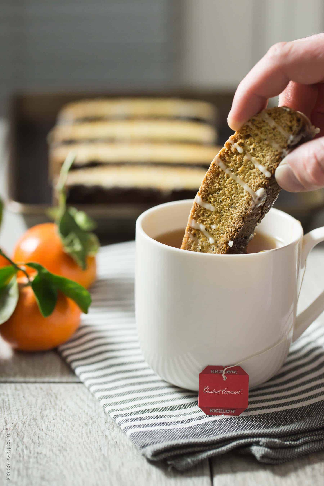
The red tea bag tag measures 3 centimeters across.
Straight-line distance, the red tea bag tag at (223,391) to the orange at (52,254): 16 centimeters.
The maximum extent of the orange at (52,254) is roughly 6 centimeters.
